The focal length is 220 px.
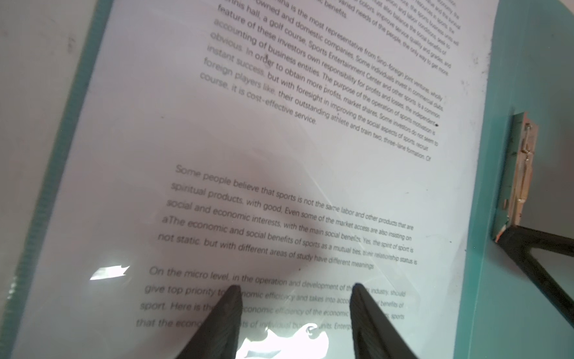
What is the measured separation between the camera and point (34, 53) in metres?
0.073

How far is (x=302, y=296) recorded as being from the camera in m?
0.112

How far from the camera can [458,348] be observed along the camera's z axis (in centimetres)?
15.6

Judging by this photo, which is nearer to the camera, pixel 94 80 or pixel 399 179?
pixel 94 80

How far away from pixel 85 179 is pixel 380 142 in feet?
0.444

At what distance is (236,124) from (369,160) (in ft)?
0.245

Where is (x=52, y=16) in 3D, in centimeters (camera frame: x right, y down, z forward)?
(-7.9, -5.1, 7.4)

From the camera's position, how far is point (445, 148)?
0.472 feet

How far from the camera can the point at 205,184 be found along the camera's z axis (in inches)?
3.67

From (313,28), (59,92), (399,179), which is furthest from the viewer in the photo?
(399,179)

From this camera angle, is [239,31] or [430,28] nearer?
[239,31]

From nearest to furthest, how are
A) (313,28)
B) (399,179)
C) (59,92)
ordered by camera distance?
(59,92) < (313,28) < (399,179)

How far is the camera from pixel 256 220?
102 mm

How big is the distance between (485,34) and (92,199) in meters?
0.252

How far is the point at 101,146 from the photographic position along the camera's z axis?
80mm

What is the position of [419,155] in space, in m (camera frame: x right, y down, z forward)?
(0.083, -0.014, 0.135)

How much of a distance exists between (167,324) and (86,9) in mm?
113

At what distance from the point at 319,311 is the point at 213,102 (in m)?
0.109

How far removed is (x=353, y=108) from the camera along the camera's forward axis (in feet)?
0.386

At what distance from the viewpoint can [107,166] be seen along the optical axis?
81 mm

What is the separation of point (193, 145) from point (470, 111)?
0.599ft

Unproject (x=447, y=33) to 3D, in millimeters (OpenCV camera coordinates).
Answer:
(108, -92, 141)
